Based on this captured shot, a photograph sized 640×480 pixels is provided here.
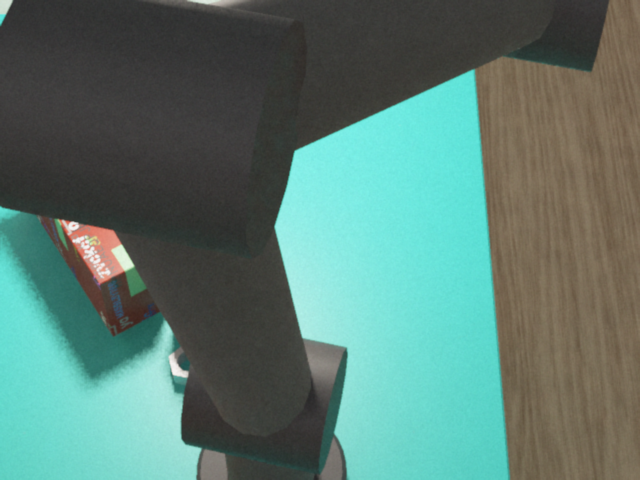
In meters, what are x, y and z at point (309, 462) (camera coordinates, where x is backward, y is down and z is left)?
(-0.965, 0.162, 0.008)

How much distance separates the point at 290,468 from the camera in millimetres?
1035

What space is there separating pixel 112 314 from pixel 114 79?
0.723 metres

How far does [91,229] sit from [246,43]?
707mm

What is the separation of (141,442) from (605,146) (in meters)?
1.563

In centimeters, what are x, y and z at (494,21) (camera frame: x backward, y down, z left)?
(-72.1, -11.9, -9.5)

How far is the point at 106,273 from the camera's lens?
45.30 inches

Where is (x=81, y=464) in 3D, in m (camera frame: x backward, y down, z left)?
(-1.154, 0.195, 0.207)

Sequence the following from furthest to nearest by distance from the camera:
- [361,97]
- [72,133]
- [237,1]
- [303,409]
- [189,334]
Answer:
[303,409] > [189,334] > [361,97] > [237,1] > [72,133]

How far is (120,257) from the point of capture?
1160mm

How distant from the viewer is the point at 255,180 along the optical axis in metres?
0.498

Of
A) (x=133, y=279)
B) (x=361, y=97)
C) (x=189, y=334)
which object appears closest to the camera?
(x=361, y=97)

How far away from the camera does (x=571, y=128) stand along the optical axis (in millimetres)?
2541

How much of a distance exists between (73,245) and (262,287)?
1.735 feet

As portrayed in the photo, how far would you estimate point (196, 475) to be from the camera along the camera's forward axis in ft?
3.658

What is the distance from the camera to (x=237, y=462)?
1032mm

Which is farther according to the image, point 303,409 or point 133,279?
point 133,279

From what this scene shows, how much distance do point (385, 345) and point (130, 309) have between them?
0.235 meters

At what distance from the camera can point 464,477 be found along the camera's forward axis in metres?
1.148

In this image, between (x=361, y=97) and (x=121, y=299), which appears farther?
(x=121, y=299)

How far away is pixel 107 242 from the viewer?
3.833 ft

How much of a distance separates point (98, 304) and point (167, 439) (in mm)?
140

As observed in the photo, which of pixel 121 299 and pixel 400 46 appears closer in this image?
pixel 400 46
